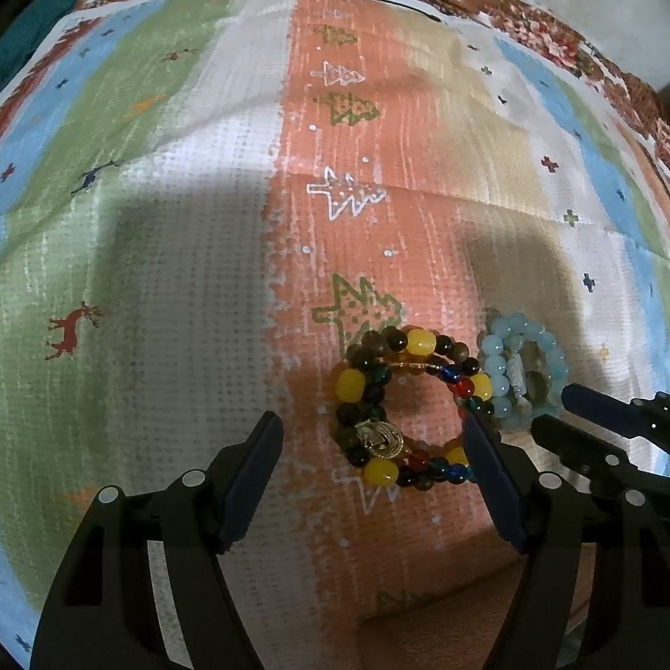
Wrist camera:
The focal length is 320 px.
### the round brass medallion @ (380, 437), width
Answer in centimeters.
Around 2.0 centimeters, I'd say.

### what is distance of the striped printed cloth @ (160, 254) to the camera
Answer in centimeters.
Estimated at 12.0 centimeters.

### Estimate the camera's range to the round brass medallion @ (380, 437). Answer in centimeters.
12.7 centimeters.

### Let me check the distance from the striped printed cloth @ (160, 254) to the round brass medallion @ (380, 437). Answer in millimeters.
Approximately 129 millimeters.

